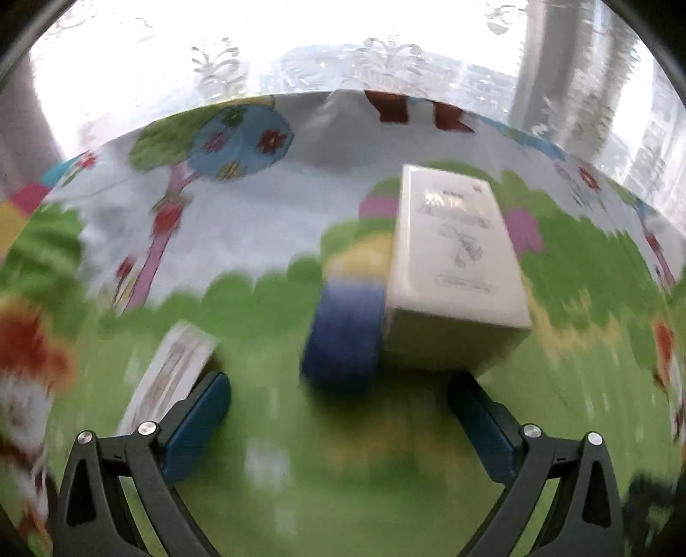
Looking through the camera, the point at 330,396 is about 10.9 centimeters away.
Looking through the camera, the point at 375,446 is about 9.6 centimeters away.
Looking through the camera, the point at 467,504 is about 7.7 centimeters away.
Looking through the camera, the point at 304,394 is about 11.0 centimeters away.
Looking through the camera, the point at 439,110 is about 19.0 centimeters away.
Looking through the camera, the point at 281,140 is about 19.7 centimeters away.
